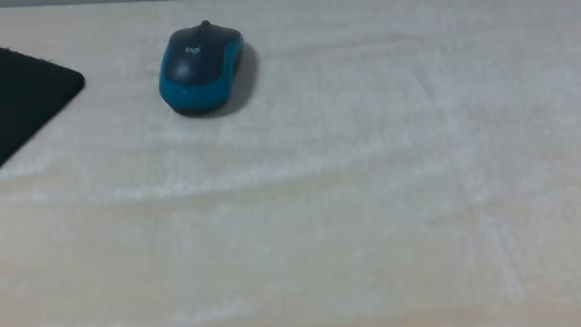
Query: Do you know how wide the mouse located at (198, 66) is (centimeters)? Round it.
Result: 5
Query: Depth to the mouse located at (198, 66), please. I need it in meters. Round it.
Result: 0.55
